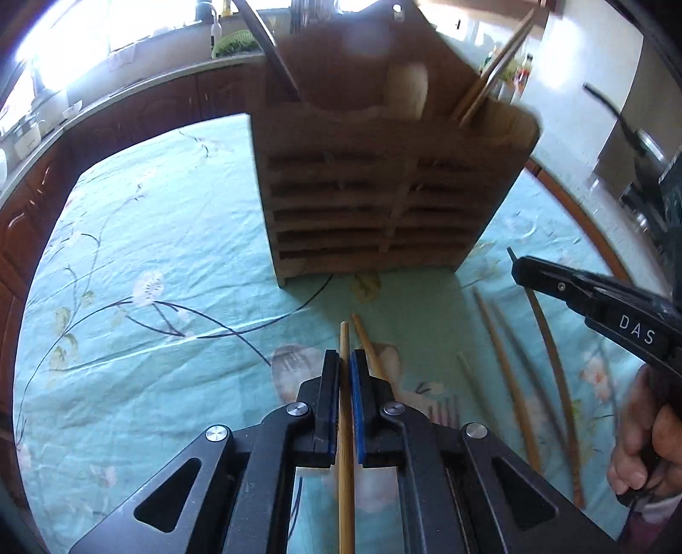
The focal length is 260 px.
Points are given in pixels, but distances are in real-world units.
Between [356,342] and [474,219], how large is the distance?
0.377ft

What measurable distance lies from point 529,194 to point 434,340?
12.22 inches

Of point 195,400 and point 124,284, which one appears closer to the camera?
point 195,400

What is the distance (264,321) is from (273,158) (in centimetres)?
10.4

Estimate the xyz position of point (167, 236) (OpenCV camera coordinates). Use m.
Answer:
(-0.163, -0.048, 0.214)

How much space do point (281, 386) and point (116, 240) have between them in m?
0.239

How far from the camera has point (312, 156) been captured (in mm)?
115

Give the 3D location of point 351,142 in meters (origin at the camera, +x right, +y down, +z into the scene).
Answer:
(0.005, -0.065, 0.110)

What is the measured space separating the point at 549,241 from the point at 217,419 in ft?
1.191

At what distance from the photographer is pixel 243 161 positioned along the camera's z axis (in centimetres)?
28.2

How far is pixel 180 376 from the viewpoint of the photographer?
142mm

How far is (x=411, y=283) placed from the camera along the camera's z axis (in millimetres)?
199

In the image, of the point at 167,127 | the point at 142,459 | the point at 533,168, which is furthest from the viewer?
the point at 167,127

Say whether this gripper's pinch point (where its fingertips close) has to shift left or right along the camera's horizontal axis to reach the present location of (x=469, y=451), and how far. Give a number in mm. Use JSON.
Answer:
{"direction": "right", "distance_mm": 36}

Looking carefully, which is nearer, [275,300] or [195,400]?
[195,400]

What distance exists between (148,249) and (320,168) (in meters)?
0.191

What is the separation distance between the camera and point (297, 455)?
0.066 m

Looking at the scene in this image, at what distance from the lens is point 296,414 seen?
76mm

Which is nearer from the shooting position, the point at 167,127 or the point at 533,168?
the point at 533,168

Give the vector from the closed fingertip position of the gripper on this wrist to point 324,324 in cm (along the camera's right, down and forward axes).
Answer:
(-1.0, -1.1, 4.6)

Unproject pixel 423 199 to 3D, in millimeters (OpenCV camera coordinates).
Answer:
(49, -51, 147)

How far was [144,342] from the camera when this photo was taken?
0.152m

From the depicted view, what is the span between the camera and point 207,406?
0.134 metres

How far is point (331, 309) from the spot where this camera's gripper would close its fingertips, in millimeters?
57

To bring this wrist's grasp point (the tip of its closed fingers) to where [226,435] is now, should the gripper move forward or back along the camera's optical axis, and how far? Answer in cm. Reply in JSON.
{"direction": "back", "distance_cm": 6.5}

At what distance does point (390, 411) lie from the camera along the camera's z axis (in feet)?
0.257

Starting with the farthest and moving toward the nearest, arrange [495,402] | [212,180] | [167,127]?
[167,127]
[212,180]
[495,402]
